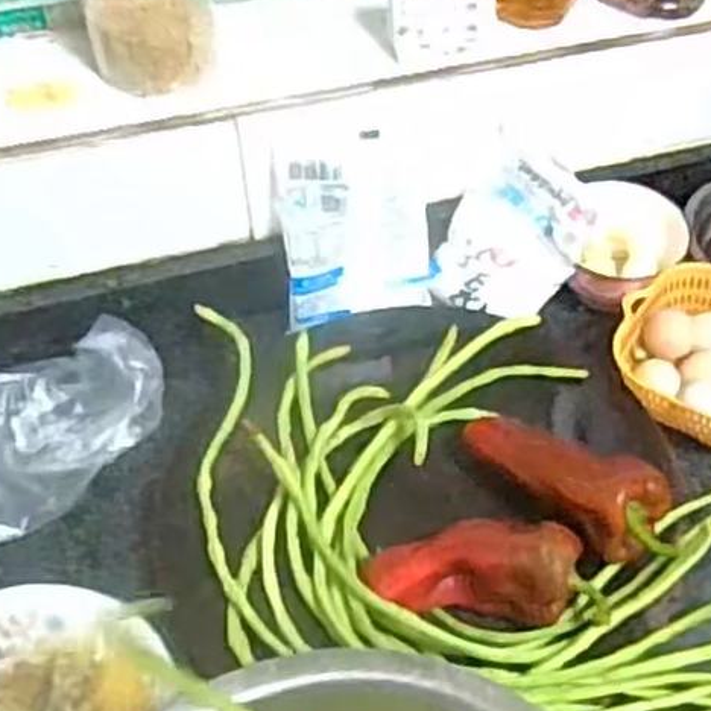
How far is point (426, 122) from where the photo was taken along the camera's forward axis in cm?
76.6

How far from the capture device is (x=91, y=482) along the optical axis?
28.85 inches

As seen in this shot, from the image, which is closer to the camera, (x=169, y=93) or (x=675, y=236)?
(x=169, y=93)

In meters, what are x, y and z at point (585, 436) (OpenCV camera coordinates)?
(0.163, 0.057, 0.717)

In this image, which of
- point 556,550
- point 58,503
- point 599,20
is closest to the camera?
point 556,550

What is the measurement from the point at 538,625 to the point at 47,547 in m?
0.330

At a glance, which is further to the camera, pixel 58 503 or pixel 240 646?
pixel 58 503

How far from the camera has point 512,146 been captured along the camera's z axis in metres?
0.793

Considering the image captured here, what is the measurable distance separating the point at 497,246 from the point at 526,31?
0.522 ft

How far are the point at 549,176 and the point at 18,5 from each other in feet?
1.284

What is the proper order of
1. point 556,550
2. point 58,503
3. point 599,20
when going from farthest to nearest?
point 599,20, point 58,503, point 556,550

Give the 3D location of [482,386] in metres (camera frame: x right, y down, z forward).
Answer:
(0.091, 0.022, 0.733)

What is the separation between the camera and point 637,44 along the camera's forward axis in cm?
79.0

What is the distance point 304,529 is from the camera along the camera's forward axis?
0.640 metres

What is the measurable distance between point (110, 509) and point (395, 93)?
350mm

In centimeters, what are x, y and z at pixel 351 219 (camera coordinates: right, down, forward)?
(-0.1, -10.0, 77.4)

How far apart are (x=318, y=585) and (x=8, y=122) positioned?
35.8 centimetres

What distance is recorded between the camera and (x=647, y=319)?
0.759 meters

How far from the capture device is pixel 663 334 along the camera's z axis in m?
0.756

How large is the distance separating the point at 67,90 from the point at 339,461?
301 millimetres

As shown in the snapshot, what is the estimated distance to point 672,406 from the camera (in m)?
0.715

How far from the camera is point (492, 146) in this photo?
79.1 cm
